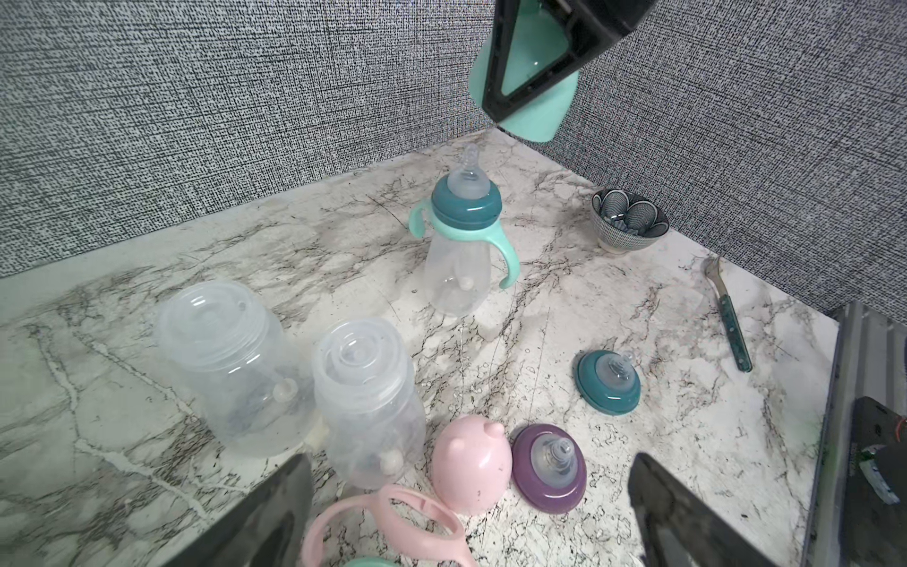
Operator: Grasp planning: width of the pink cap, in m?
Robot: 0.062 m.
Operator: Any idea how far the counter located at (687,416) is from the pink cap located at (471,466), in m?
Robot: 0.246 m.
Operator: Which lies at the greater depth: the counter or the pink cap?
Robot: The counter.
